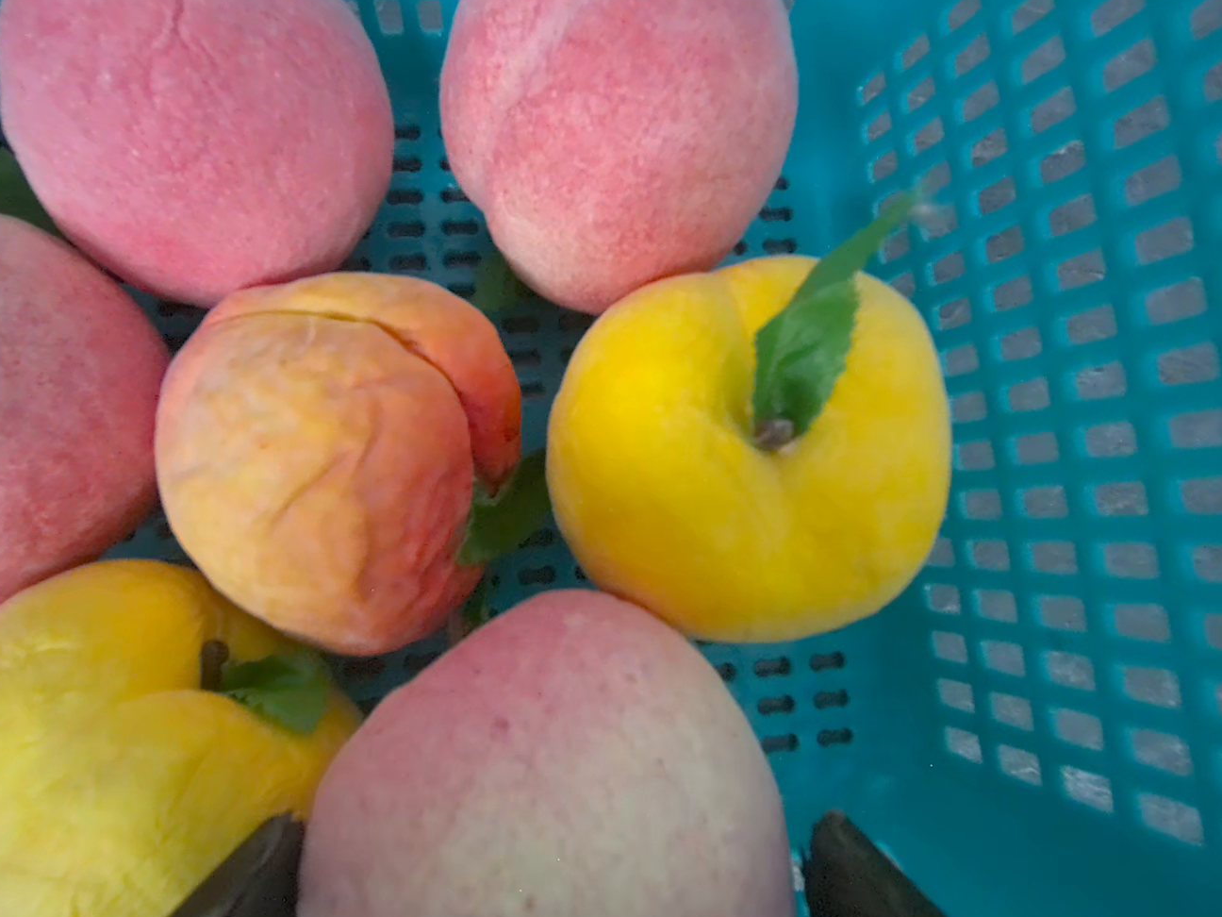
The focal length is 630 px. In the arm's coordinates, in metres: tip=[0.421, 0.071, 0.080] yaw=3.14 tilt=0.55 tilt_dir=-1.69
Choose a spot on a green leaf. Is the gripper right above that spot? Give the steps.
Green leaf: pixel (276, 686)
Spot straight below the gripper: (560, 782)
Gap right in the image ~ -0.050 m
Gap up in the image ~ 0.007 m
Image right, in the arm's axes = (cos(yaw), sin(yaw)) = (cos(3.14), sin(3.14)) = (-1.000, 0.002)
Image up, in the arm's axes = (-sin(yaw), cos(yaw)) = (-0.002, -1.000)
Move = gap right * image right + gap up * image up = -0.050 * (-1.000, 0.002) + 0.007 * (-0.002, -1.000) = (0.050, -0.007) m
Target = tip + move = (0.421, 0.071) + (0.050, -0.007) = (0.471, 0.064) m
Distance to move = sqrt(0.050**2 + (-0.007)**2) = 0.050 m
Lined up (within 0.02 m)? 0.050 >= 0.02, so no
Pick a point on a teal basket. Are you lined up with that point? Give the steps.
Teal basket: pixel (1144, 733)
Spot straight below the gripper: (560, 782)
Gap right in the image ~ 0.109 m
Gap up in the image ~ -0.001 m
Image right, in the arm's axes = (cos(yaw), sin(yaw)) = (cos(3.14), sin(3.14)) = (-1.000, 0.002)
Image up, in the arm's axes = (-sin(yaw), cos(yaw)) = (-0.002, -1.000)
Move = gap right * image right + gap up * image up = 0.109 * (-1.000, 0.002) + (-0.001) * (-0.002, -1.000) = (-0.109, 0.001) m
Target = tip + move = (0.421, 0.071) + (-0.109, 0.001) = (0.312, 0.072) m
Distance to move = sqrt((-0.109)**2 + 0.001**2) = 0.109 m
Lined up (within 0.02 m)? 0.109 >= 0.02, so no
